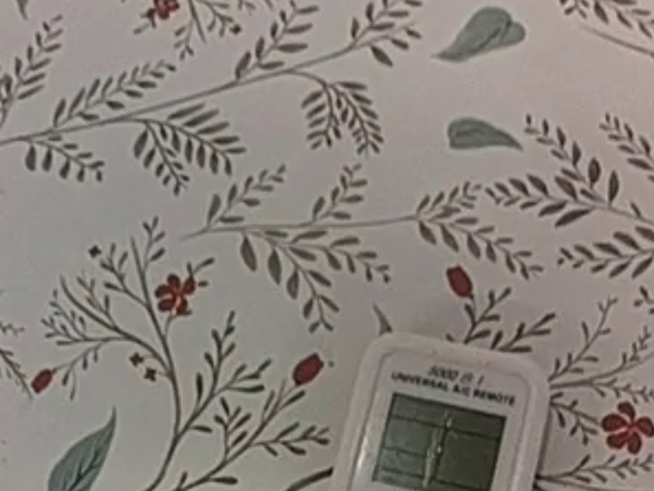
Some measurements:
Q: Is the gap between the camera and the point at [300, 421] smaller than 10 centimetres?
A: no
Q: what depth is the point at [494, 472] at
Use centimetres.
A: about 17.3 centimetres
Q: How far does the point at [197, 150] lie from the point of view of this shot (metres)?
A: about 0.242 metres
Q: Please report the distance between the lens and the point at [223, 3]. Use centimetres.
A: about 26.4 centimetres
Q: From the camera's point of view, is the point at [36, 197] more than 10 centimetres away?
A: yes
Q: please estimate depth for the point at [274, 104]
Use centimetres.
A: about 24.4 centimetres
